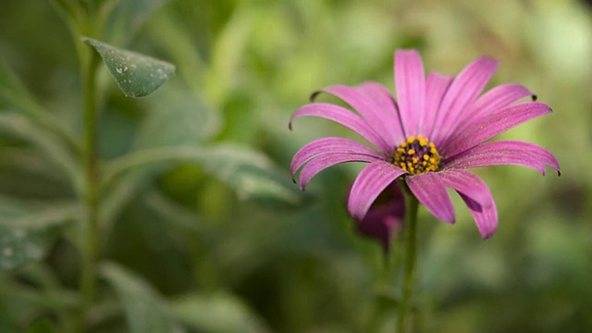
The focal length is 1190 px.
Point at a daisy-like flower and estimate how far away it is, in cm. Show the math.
Pixel: (426, 137)
Edges: (297, 152), (550, 111)
Apparent size = √((550 - 297)² + (152 - 111)²) = 256 px
Actual size ≈ 6.2 cm
Depth = focal length × actual size / apparent size = 1190 × 6.2 / 256 = 28.8 cm
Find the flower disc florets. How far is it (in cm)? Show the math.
Pixel: (416, 155)
Edges: (393, 154), (439, 157)
Apparent size = √((439 - 393)² + (157 - 154)²) = 46 px
Actual size ≈ 1.2 cm
Depth = focal length × actual size / apparent size = 1190 × 1.2 / 46 = 31.0 cm
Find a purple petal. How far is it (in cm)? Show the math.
Pixel: (505, 156)
Edges: (444, 161), (554, 156)
Apparent size = √((554 - 444)² + (161 - 156)²) = 110 px
Actual size ≈ 2.5 cm
Depth = focal length × actual size / apparent size = 1190 × 2.5 / 110 = 27.0 cm
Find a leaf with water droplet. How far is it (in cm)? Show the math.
Pixel: (133, 68)
Edges: (82, 39), (162, 83)
Apparent size = √((162 - 82)² + (83 - 39)²) = 91 px
Actual size ≈ 2.1 cm
Depth = focal length × actual size / apparent size = 1190 × 2.1 / 91 = 27.5 cm
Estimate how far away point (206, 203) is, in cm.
39.9
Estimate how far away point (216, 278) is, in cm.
40.0
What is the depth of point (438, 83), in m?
0.299
